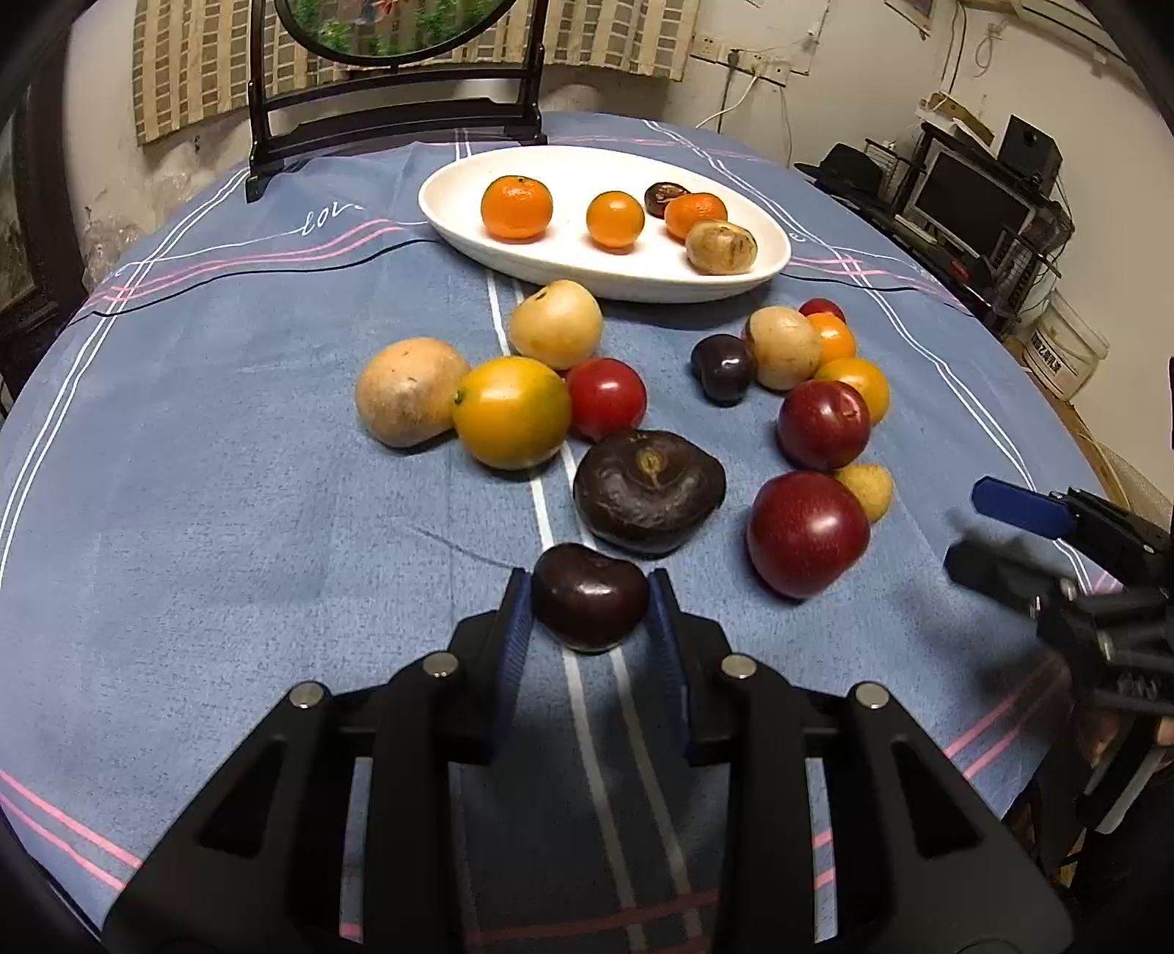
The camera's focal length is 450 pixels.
Which horizontal direction in the frame leads the tan round fruit at column 409, row 391 to the dark flattened fruit at column 648, row 492? right
Is the small dark purple plum at column 589, row 606 over 52 mm across? Reply YES or NO. NO
To get the large red plum at column 808, row 534 to the pale fruit at column 556, row 323, which way does it have to go in the frame: down or up? up
Centring the large red plum at column 808, row 534 horizontally in the frame: does it need to travel right or left? left
vertically in the picture, does the tan round fruit at column 409, row 391 go down or up to reach the small dark purple plum at column 589, row 606? down
Someone wants to drag the small red fruit at column 606, row 398 to the large red plum at column 808, row 534. Do they drag it right or left in the picture? right
Given the small dark purple plum at column 589, row 606, is the tan round fruit at column 409, row 391 left or right of it in the image? left
